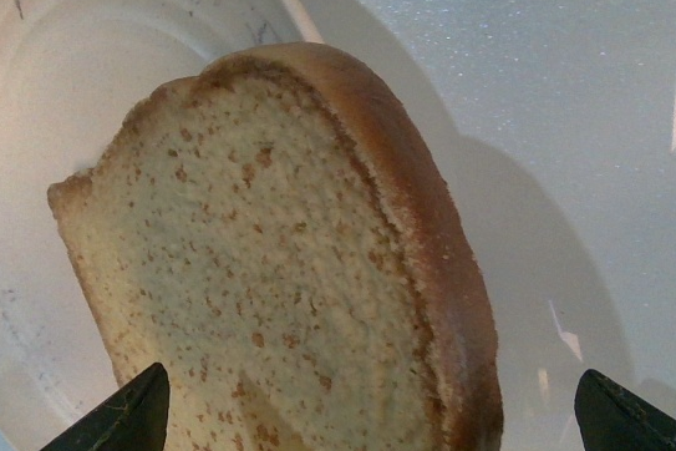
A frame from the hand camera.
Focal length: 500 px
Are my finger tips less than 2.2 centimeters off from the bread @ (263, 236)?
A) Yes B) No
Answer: B
